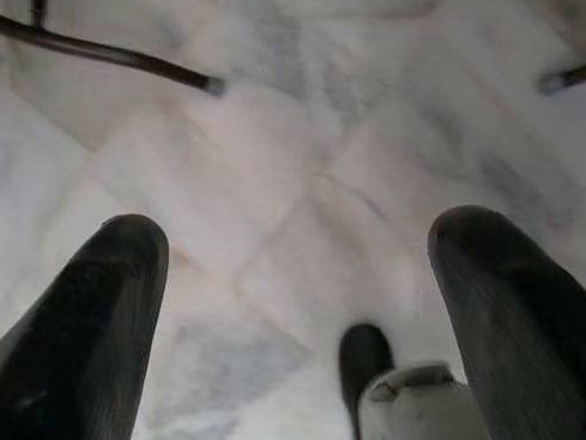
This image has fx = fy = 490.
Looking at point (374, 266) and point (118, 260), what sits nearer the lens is point (118, 260).
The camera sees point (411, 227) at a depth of 65 cm.
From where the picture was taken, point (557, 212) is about 65 cm away.
